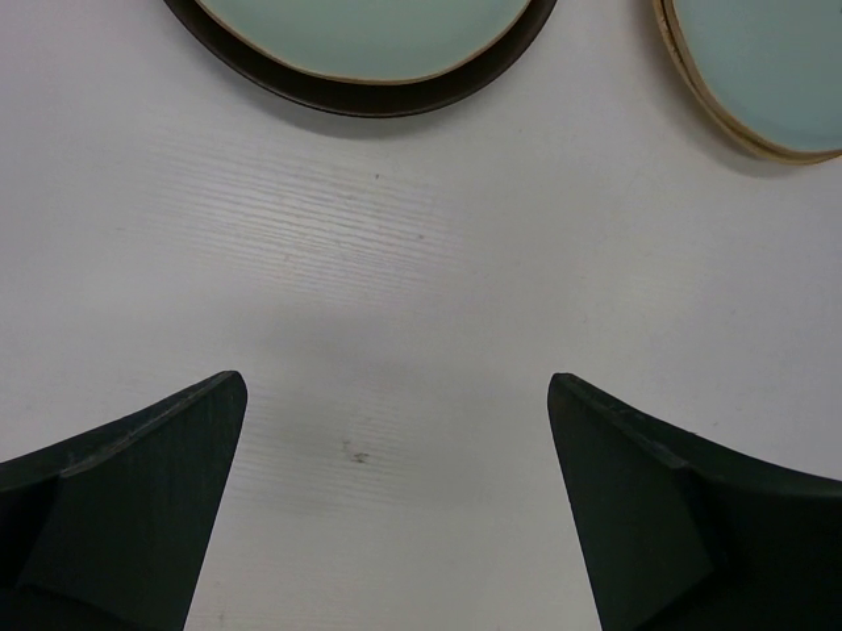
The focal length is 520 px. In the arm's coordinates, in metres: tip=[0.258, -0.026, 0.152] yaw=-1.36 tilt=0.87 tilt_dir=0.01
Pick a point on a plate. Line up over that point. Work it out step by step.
Plate: at (340, 40)
Going straight down, the gripper lands at: (349, 344)
Offset right in the picture ≈ -0.008 m
Offset up in the picture ≈ 0.154 m
Picture right, in the arm's axes = (cos(yaw), sin(yaw)) = (cos(-1.36), sin(-1.36)) = (0.209, -0.978)
Picture up, in the arm's axes = (-sin(yaw), cos(yaw)) = (0.978, 0.209)
Move = offset right × picture right + offset up × picture up = -0.008 × (0.209, -0.978) + 0.154 × (0.978, 0.209) = (0.149, 0.040) m
New position = tip + move = (0.258, -0.026) + (0.149, 0.040) = (0.407, 0.014) m
Length of the move = √(0.149² + 0.040²) = 0.154 m
Already lined up (within 0.02 m)? 0.154 ≥ 0.02, so no
